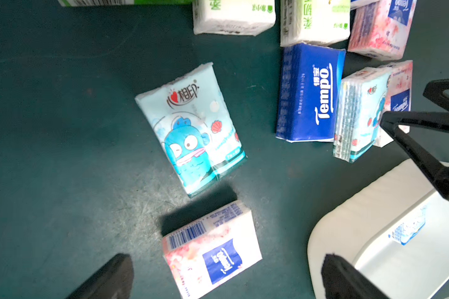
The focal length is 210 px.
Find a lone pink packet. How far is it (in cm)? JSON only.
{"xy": [210, 252], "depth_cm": 16.1}
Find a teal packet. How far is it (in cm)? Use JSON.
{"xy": [191, 130], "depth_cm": 13.4}
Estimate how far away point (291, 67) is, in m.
0.167
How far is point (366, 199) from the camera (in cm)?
24.8
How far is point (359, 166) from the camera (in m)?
0.256
